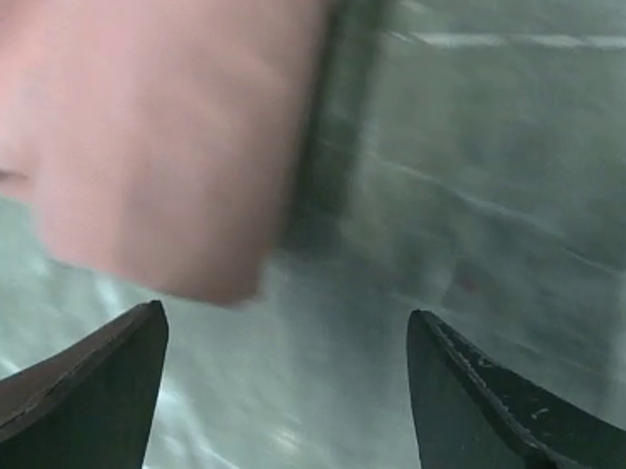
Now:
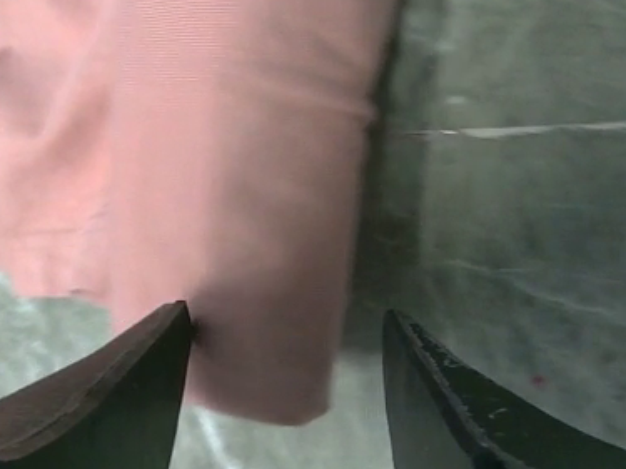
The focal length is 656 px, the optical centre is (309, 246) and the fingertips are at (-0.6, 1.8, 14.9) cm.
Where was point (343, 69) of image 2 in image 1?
out of view
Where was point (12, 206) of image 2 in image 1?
out of view
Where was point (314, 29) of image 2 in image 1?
out of view
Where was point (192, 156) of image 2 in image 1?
[142, 20]
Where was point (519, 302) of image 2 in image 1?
[456, 209]
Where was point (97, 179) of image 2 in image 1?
[25, 57]
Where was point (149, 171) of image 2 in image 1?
[92, 35]
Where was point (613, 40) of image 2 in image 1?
out of view
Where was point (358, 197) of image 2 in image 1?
[311, 85]
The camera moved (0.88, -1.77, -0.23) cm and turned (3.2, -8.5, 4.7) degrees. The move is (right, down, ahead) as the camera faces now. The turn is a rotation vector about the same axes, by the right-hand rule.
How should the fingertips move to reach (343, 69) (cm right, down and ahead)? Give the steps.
Same point in image 1: out of view, so can't triangulate
Depth ≈ 15.6 cm
Right of the camera = (x - centre x) · depth / focal length = (343 - 309) · 15.6 / 656 = 0.8 cm
Down from the camera = (y - centre y) · depth / focal length = (69 - 246) · 15.6 / 656 = -4.2 cm
Offset = (right, down, depth) - fingertips = (0.8, -4.2, 15.6) - (-0.6, 1.8, 14.9) = (1.4, -6.0, 0.7) cm
Between the fingers? no
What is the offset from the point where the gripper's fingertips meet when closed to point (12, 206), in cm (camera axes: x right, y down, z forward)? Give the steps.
Same point in image 1: out of view, so can't triangulate
Depth ≈ 25.4 cm
Right of the camera = (x - centre x) · depth / focal length = (12 - 309) · 25.4 / 656 = -11.5 cm
Down from the camera = (y - centre y) · depth / focal length = (206 - 246) · 25.4 / 656 = -1.5 cm
Offset = (right, down, depth) - fingertips = (-11.5, -1.5, 25.4) - (-0.6, 1.8, 14.9) = (-10.9, -3.3, 10.5) cm
Between the fingers? no
